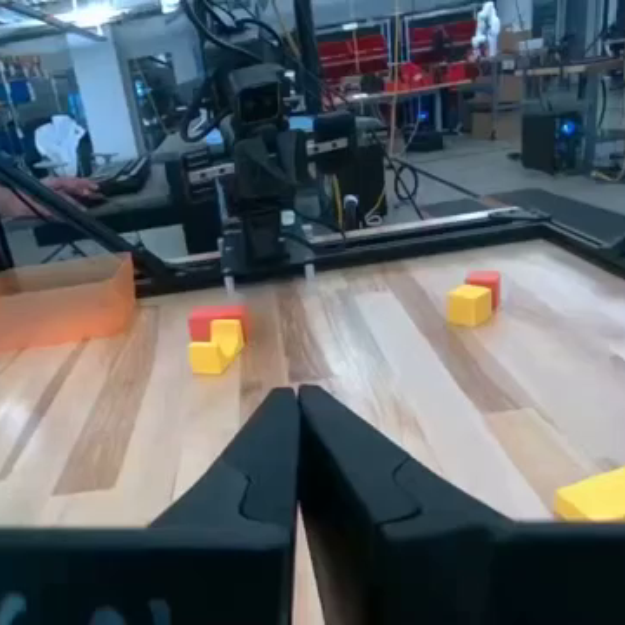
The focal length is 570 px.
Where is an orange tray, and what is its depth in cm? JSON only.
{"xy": [58, 302], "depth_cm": 63.5}
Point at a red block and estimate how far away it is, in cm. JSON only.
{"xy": [205, 313], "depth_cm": 59.4}
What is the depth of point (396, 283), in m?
0.670
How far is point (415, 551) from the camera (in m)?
0.050
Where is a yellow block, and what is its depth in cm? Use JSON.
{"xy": [471, 297], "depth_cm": 52.7}
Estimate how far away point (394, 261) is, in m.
0.752
